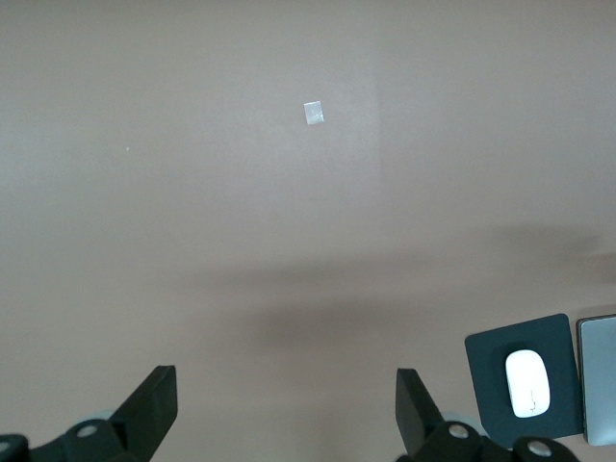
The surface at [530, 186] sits 54.1 centimetres from the camera.
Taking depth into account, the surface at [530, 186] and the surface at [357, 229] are 26.0 centimetres apart.
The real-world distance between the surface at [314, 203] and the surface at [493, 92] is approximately 29.7 centimetres.
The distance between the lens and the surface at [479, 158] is 53.7 centimetres.
